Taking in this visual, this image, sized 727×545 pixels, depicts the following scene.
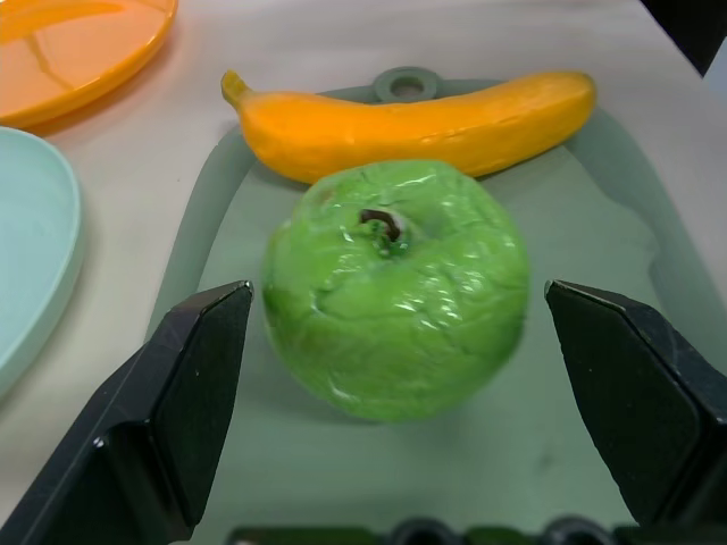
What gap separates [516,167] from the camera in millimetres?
197

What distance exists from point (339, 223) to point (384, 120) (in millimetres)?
91

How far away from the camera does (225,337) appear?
3.51 inches

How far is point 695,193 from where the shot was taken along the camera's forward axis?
0.187 m

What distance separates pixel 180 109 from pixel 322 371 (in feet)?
0.694

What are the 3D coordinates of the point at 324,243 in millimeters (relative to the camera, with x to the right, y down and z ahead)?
(-8, -7, 98)

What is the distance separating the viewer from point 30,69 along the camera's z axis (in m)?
0.284

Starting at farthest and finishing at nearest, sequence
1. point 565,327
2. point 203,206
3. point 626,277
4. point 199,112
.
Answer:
point 199,112
point 203,206
point 626,277
point 565,327

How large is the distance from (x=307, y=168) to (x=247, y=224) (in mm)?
35

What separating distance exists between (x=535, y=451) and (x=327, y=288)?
73mm

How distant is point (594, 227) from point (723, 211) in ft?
0.183

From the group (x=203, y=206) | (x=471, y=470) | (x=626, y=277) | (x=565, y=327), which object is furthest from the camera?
(x=203, y=206)

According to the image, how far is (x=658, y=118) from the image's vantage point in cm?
21.5

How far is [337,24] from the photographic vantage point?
29.0cm

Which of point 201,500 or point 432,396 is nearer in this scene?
point 201,500

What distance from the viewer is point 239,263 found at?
179 mm

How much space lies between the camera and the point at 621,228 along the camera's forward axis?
17.4 centimetres

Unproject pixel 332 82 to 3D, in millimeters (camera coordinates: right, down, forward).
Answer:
(-16, -107, 250)

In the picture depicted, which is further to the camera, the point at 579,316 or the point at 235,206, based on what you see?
the point at 235,206

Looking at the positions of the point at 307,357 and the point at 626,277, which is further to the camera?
the point at 626,277

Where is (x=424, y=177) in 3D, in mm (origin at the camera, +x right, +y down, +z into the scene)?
(15, -24, 110)

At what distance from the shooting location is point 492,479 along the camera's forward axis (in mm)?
119
